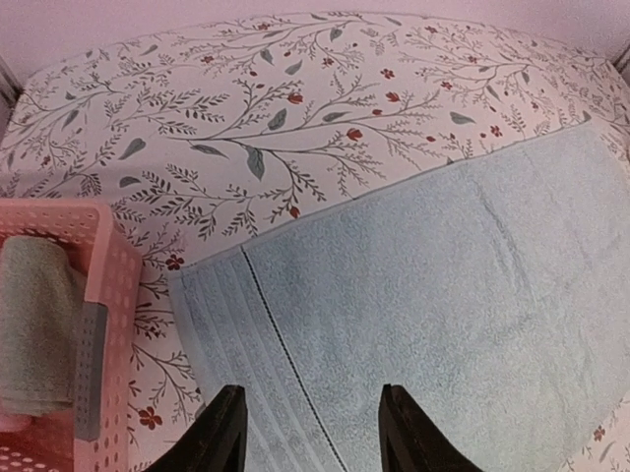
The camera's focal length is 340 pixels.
Question: What advance is still needed to bring the fingertips level with the towel seen at 42,290? Answer in millimeters.
Answer: 92 millimeters

Question: need to line the fingers up with the towel seen at 42,290, which way, left or right?
Answer: Left

